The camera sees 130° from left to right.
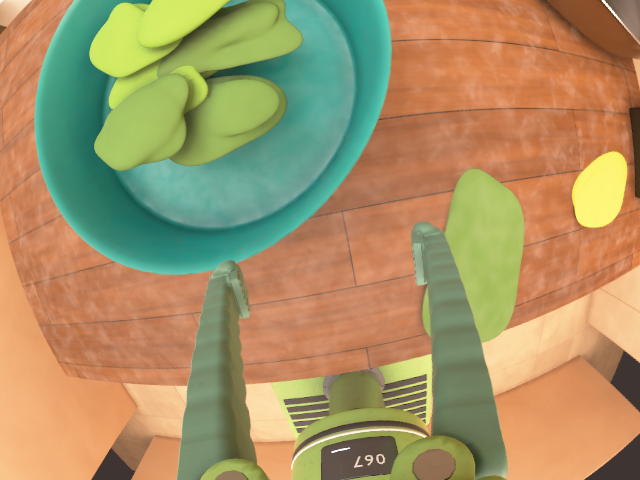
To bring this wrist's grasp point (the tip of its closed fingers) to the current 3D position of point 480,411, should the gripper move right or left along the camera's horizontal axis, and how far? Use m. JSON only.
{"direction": "right", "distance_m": 0.035}

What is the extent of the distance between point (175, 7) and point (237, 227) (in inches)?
13.96

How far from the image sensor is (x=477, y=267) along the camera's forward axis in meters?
0.484

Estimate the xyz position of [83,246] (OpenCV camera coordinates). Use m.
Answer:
(-0.543, 0.015, 0.490)

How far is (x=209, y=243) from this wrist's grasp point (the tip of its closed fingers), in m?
0.231

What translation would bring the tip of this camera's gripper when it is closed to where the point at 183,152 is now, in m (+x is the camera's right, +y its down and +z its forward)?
(-0.195, -0.141, 0.115)

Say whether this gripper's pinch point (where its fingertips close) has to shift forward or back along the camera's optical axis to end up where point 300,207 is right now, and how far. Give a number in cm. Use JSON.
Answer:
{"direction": "forward", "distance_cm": 9.2}

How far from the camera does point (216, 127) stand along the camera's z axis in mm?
331

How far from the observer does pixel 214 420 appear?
71 millimetres

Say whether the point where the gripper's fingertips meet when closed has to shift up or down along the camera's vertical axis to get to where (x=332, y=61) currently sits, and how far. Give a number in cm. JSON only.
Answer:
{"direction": "up", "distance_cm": 31.3}

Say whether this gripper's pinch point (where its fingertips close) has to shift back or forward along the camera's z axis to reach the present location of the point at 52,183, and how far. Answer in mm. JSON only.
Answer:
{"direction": "forward", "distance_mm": 51}

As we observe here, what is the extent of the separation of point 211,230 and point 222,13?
349 mm

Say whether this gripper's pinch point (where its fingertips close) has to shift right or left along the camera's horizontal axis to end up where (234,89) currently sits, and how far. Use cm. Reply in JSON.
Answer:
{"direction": "left", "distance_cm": 11.6}

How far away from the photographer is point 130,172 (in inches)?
17.56

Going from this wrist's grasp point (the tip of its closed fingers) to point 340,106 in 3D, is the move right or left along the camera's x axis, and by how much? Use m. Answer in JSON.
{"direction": "right", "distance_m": 0.027}

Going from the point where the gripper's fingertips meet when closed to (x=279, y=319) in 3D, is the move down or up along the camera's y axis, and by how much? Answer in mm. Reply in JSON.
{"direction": "down", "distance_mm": 132}

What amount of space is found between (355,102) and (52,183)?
1.624 feet

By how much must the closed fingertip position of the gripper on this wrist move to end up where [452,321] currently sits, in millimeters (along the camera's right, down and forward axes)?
(45, 11, -135)

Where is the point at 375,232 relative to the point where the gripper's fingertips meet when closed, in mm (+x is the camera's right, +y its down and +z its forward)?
(89, -33, 246)

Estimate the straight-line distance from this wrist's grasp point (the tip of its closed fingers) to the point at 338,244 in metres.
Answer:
0.253
